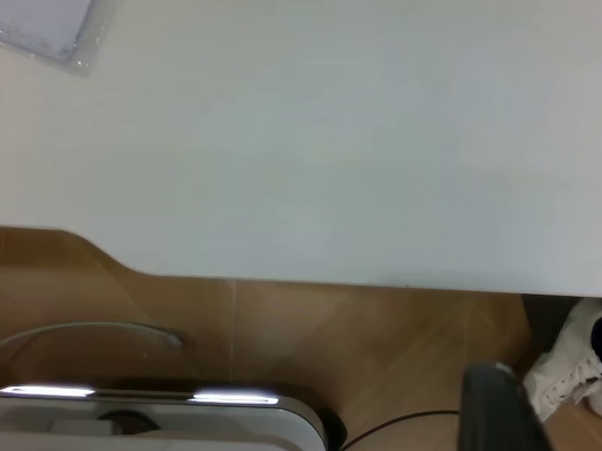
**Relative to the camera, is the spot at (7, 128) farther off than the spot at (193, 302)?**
nope

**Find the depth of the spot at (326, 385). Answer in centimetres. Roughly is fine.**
109 cm

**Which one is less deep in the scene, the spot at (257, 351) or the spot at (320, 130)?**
the spot at (320, 130)

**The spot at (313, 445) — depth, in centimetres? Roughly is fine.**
78 cm

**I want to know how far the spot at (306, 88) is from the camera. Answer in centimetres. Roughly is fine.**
42 cm

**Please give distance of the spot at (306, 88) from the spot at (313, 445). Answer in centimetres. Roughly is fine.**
49 cm

